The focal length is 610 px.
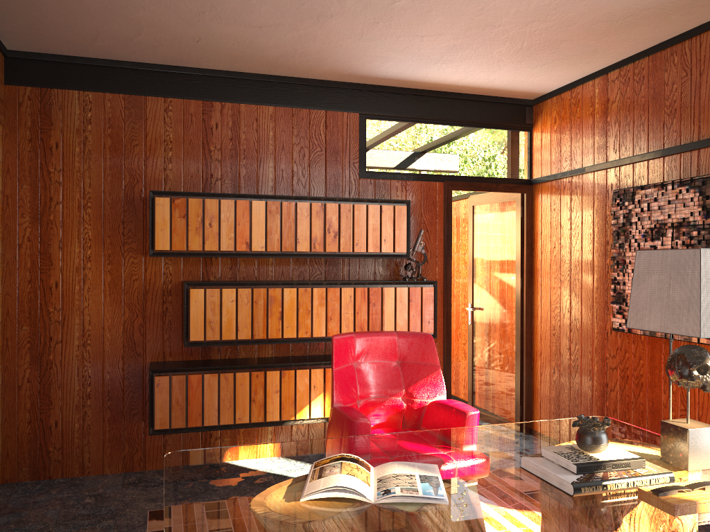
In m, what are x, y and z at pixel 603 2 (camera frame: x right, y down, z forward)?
(1.19, -1.27, 2.95)

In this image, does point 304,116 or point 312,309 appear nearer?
point 312,309

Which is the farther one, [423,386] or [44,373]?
[44,373]

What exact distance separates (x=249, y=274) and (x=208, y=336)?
0.56 metres

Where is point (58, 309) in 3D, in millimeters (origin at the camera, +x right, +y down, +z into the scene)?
(-1804, 268, 3743)

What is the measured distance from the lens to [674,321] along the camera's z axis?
197cm

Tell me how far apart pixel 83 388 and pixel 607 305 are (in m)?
3.32

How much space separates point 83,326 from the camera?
3.79 meters

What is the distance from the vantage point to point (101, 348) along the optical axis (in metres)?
3.82

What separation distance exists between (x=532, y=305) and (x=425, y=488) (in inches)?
124

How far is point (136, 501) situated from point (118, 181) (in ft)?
6.26

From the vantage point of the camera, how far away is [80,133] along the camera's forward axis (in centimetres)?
378

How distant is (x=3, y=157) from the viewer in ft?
12.0

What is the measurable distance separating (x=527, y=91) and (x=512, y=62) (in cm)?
68

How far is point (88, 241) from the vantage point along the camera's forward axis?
3.79 m

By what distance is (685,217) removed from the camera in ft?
10.7

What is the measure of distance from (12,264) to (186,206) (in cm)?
109

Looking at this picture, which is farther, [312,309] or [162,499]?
[312,309]

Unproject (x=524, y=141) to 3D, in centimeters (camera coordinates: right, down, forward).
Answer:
(130, -96, 473)

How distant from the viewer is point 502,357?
4.97 m

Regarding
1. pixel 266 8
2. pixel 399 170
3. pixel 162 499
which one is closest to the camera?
pixel 266 8

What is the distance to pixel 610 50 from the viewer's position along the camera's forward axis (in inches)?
142

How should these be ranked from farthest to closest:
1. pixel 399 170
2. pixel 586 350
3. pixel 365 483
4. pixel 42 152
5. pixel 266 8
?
pixel 399 170, pixel 586 350, pixel 42 152, pixel 266 8, pixel 365 483
